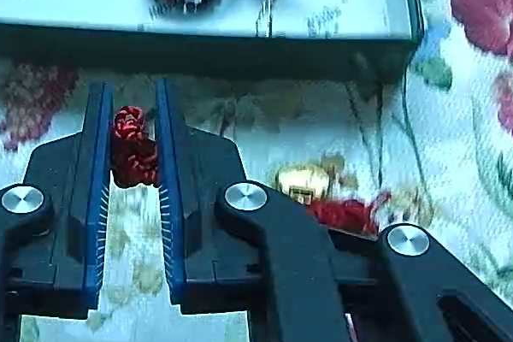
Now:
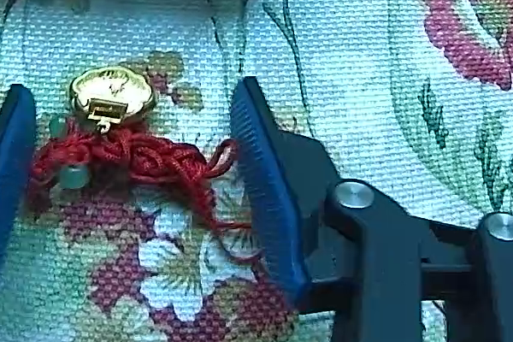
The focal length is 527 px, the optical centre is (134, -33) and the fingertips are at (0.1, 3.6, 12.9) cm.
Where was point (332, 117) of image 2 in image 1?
[440, 186]
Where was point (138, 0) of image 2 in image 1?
[311, 120]
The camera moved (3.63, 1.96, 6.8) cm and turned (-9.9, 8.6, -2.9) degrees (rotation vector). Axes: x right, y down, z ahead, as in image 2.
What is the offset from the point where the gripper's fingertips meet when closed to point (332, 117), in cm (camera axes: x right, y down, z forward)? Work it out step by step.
Same point in image 1: (440, 186)
Lens distortion: too large to triangulate
Depth ≈ 12.4 cm
Right of the camera ≈ 5.1 cm
Down from the camera ≈ 3.8 cm
From the fingertips = (right, down, depth) − fingertips = (5.1, 3.8, 12.4) − (0.1, 3.6, 12.9) = (5.0, 0.2, -0.5) cm
Between the fingers? maybe
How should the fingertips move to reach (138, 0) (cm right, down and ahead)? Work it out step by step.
Same point in image 1: (311, 120)
Lens distortion: too large to triangulate
Depth ≈ 14.4 cm
Right of the camera = (x − centre x) × depth ÷ focal length = (138 − 134) × 14.4 ÷ 527 = 0.1 cm
Down from the camera = (y − centre y) × depth ÷ focal length = (0 − (-33)) × 14.4 ÷ 527 = 0.9 cm
From the fingertips = (right, down, depth) − fingertips = (0.1, 0.9, 14.4) − (0.1, 3.6, 12.9) = (0.0, -2.7, 1.5) cm
Between the fingers? no
